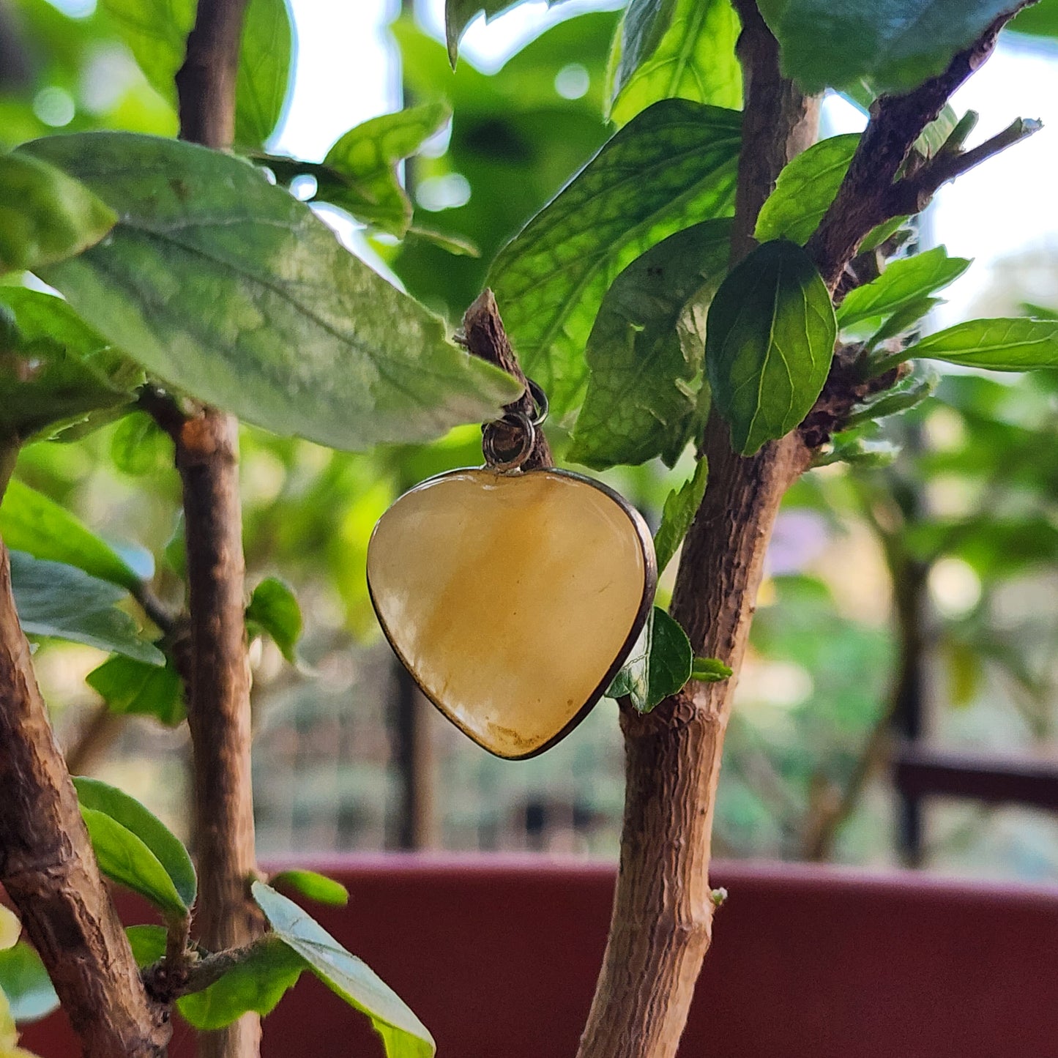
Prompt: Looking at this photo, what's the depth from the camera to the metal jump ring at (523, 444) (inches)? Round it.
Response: 6 in.

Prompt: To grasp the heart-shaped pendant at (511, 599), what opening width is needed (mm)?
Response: I'd put it at 25 mm.

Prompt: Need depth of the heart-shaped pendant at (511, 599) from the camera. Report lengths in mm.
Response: Close to 138 mm.

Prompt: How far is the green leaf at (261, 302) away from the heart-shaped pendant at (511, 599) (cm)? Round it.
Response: Looks like 4 cm.

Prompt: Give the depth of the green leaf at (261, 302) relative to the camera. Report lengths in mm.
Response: Looks like 108 mm.

